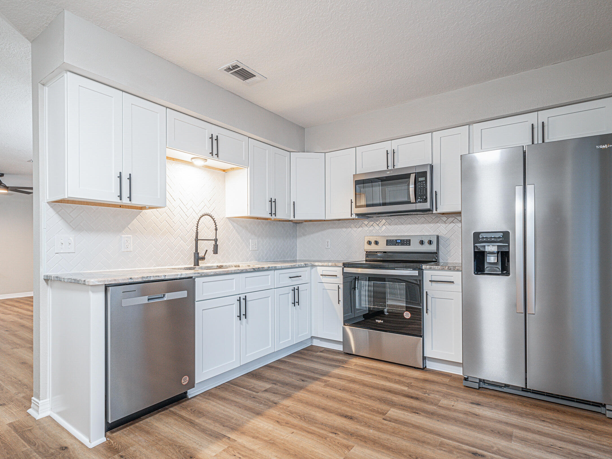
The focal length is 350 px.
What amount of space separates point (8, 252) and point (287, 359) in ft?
25.5

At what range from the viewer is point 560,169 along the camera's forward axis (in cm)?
258

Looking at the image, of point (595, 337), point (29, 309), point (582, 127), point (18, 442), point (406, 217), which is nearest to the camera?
point (18, 442)

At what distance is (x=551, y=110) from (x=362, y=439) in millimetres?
2950

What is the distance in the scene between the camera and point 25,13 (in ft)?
6.92

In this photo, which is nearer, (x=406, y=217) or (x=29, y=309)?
(x=406, y=217)

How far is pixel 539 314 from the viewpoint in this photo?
2.60m

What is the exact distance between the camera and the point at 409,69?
9.84ft

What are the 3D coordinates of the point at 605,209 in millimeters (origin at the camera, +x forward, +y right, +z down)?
(2449, 1946, -126)

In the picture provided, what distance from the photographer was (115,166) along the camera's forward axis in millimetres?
2348

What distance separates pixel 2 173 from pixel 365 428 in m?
8.01

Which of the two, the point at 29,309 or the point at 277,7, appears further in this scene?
the point at 29,309

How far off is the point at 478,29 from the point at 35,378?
12.7ft

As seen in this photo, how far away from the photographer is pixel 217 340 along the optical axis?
2674 millimetres

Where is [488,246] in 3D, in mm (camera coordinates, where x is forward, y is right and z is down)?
(2804, 1393, 139)

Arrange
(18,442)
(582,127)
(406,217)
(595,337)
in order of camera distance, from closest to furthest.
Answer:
1. (18,442)
2. (595,337)
3. (582,127)
4. (406,217)

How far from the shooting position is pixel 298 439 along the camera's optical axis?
2.00 meters

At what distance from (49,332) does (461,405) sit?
9.46 ft

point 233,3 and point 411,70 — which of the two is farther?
point 411,70

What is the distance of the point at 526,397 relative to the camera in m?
2.69

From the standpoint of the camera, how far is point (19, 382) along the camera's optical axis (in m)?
2.75

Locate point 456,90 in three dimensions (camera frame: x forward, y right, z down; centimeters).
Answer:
(343, 139, -130)

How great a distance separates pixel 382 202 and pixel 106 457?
305 cm
